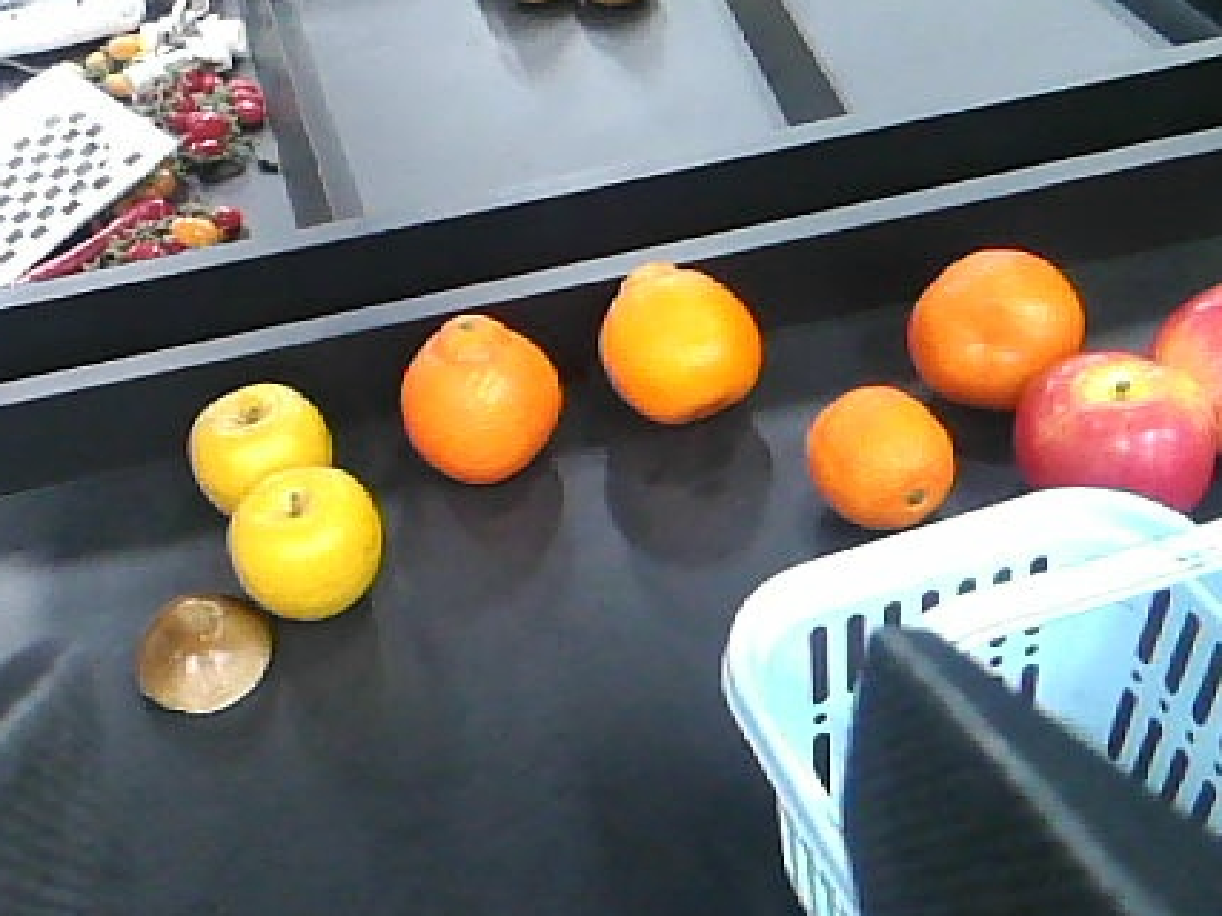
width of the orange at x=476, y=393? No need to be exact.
89 mm.
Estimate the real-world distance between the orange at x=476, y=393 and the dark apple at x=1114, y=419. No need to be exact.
322 mm.
